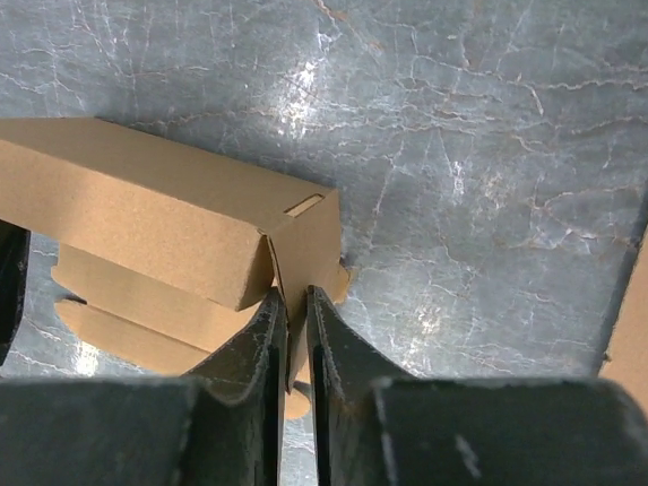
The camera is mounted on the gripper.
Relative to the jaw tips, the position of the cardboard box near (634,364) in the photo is lower.
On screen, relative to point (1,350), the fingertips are higher.
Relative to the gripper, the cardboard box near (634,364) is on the right.
